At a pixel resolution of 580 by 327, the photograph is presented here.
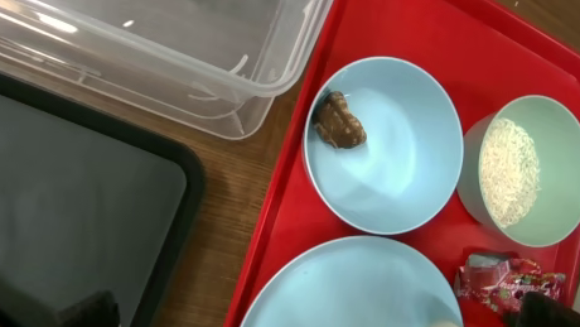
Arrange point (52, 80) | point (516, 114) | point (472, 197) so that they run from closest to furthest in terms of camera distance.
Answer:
1. point (52, 80)
2. point (472, 197)
3. point (516, 114)

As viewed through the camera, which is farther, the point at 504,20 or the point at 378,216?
the point at 504,20

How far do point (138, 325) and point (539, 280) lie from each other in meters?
0.333

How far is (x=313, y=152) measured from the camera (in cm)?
30.4

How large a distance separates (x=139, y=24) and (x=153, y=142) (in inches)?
3.10

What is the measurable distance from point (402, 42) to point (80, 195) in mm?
263

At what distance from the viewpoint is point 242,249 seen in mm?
293

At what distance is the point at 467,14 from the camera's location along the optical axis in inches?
13.76

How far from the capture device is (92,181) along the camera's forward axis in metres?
0.268

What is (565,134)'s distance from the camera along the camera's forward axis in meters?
0.327

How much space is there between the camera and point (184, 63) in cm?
18.9

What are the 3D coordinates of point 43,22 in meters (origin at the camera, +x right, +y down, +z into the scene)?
(-0.152, -0.087, 0.265)

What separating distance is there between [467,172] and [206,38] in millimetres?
217

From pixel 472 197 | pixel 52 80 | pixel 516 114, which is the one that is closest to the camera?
pixel 52 80

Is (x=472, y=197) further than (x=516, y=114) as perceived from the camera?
No

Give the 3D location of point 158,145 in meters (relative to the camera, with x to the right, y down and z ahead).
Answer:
(-0.085, -0.011, 0.274)

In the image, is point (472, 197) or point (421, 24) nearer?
point (472, 197)

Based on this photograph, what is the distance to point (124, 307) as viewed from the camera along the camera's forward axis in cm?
27.0

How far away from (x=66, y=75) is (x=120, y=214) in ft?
0.306

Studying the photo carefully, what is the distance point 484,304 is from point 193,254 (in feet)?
0.818

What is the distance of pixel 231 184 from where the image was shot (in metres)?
0.293

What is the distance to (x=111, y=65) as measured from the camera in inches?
10.77

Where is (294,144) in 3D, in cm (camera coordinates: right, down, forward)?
(0.4, -1.4, 30.0)
